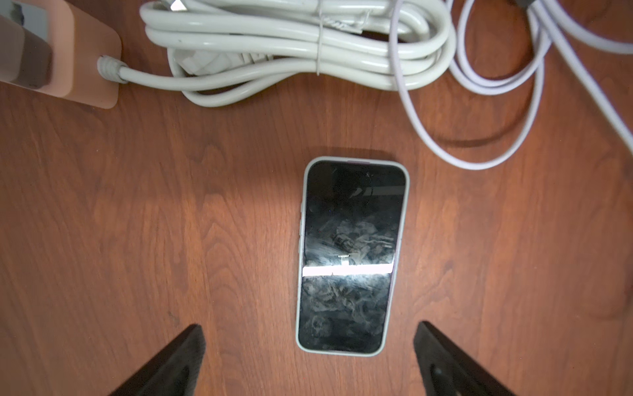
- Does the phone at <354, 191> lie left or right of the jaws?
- Right!
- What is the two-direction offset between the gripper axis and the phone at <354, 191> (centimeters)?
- It's 3.1 centimeters to the right and 2.4 centimeters up in the gripper's frame.
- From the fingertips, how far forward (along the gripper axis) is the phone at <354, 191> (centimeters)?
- 8.3 centimeters more.
